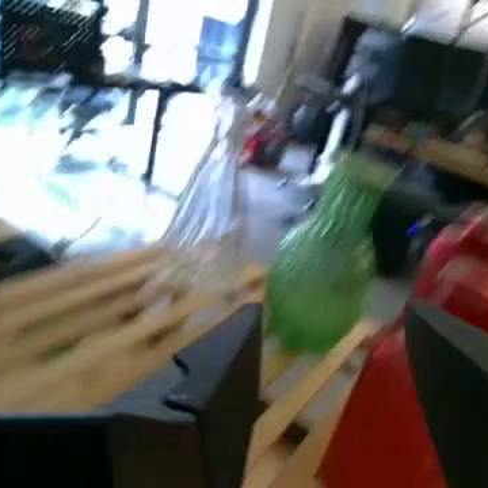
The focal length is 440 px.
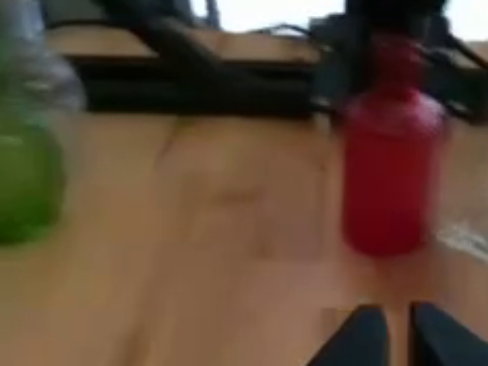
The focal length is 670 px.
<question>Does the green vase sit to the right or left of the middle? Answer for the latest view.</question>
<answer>left</answer>
